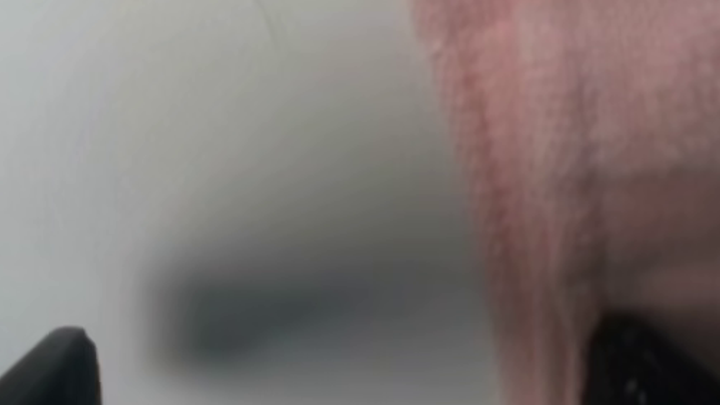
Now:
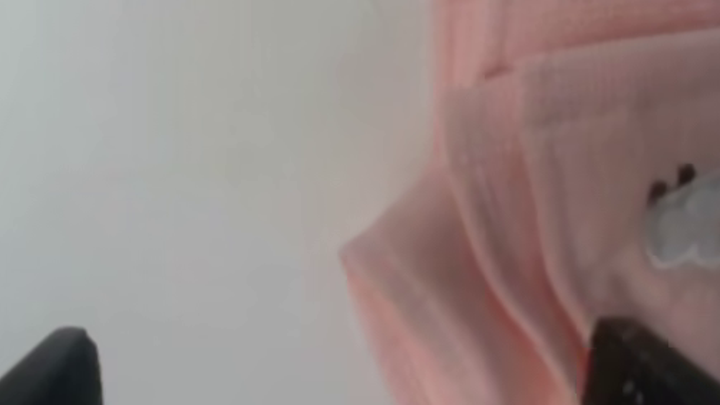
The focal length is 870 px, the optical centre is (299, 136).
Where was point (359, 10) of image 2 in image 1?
out of view
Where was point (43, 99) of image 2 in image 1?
out of view
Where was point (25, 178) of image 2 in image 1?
out of view
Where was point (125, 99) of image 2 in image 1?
out of view
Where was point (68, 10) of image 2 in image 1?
out of view
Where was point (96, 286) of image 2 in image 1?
out of view
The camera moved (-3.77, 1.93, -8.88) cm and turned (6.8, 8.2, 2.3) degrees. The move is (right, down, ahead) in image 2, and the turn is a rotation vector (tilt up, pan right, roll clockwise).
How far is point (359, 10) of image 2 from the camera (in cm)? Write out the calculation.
Same point in image 1: out of view, so can't triangulate
Depth by eye ~ 18.4 cm
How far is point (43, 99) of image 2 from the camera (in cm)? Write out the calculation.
Same point in image 1: out of view, so can't triangulate
Depth by eye ~ 18.7 cm
